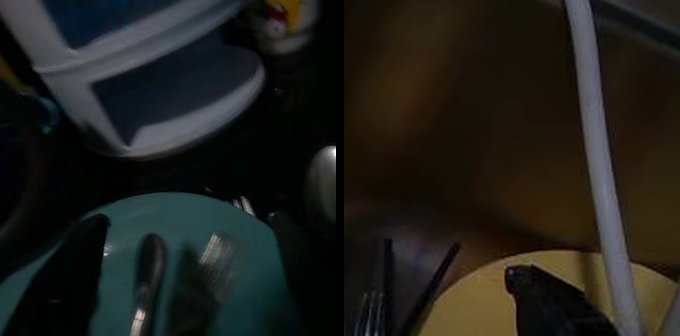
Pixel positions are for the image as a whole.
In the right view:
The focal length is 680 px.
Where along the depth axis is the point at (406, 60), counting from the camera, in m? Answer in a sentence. The point at (406, 60) sits 0.325 m from the camera.
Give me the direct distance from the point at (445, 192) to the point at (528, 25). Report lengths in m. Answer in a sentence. Between the point at (445, 192) and the point at (528, 25), the distance is 0.110 m.
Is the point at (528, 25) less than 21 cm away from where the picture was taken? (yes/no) No
